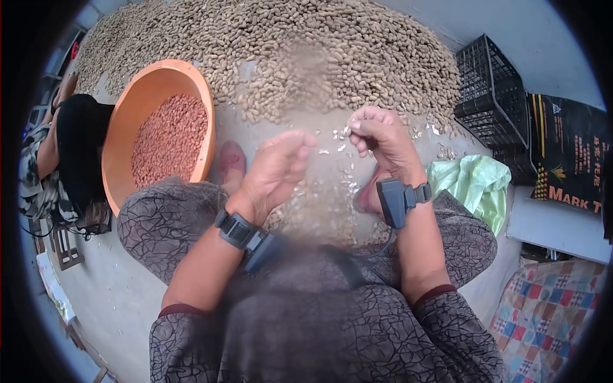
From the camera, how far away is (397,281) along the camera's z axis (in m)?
0.336

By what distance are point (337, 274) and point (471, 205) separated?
413 mm

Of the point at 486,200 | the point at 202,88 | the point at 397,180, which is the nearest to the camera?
the point at 397,180

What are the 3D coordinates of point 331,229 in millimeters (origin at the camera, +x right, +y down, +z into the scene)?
(39, 107, 599)

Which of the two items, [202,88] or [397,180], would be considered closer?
[397,180]

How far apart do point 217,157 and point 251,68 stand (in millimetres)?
335

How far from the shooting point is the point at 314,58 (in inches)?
20.99

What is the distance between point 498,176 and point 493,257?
0.317 m

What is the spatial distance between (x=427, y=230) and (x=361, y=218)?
380 millimetres

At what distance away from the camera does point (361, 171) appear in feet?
2.087

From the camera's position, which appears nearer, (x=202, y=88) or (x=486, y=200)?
(x=202, y=88)

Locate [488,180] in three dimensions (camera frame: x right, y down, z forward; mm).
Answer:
(519, -44, 435)

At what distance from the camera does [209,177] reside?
1.863 feet

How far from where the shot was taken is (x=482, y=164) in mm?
452

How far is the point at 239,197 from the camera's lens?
217 mm

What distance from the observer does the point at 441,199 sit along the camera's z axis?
47.5cm

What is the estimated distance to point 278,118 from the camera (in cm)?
58.5

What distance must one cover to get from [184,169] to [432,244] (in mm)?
662

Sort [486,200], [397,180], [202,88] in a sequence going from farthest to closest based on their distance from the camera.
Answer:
[486,200], [202,88], [397,180]

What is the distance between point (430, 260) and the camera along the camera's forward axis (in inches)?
10.50

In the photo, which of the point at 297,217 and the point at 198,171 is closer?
the point at 198,171

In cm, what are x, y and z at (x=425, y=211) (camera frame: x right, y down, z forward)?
(16.1, 2.6, 26.6)

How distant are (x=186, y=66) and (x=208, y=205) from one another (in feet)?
1.319
